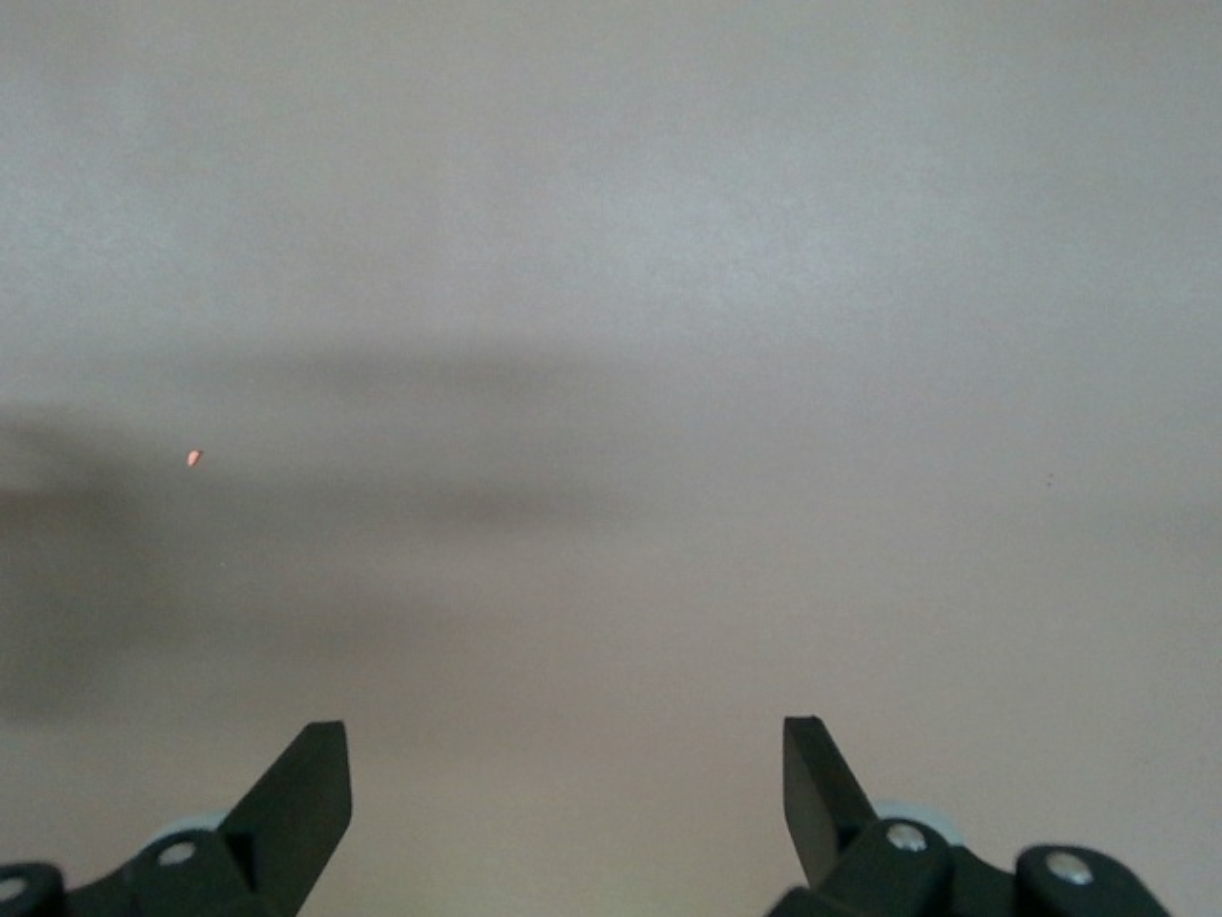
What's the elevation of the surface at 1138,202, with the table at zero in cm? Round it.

0

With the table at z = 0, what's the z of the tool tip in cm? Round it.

40

